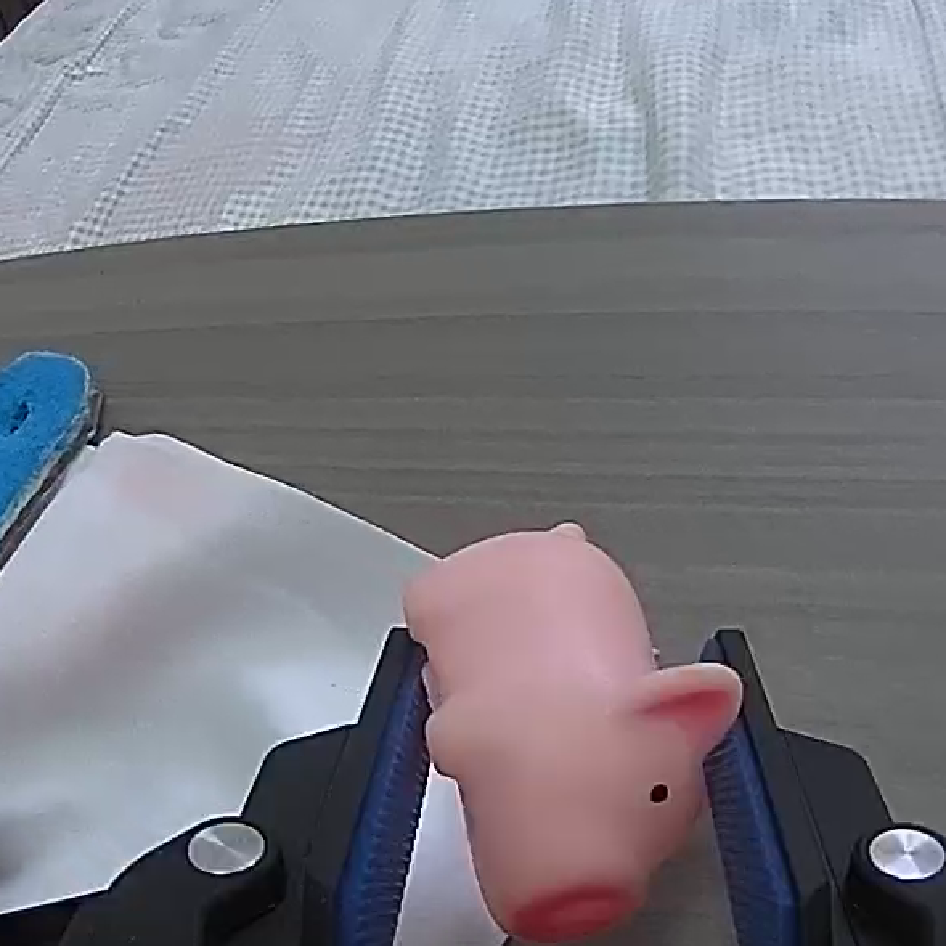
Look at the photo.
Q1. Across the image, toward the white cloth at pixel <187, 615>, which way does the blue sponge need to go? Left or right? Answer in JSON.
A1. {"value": "right"}

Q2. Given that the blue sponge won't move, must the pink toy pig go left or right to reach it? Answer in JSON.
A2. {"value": "left"}

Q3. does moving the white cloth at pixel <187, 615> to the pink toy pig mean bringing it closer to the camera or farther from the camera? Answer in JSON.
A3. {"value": "closer"}

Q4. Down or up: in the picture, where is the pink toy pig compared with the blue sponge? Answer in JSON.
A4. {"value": "down"}

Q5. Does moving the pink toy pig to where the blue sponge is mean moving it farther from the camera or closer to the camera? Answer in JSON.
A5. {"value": "farther"}

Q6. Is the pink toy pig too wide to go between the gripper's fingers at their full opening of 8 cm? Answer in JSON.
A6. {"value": false}

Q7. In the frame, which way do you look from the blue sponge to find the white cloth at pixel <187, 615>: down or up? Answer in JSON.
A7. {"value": "down"}

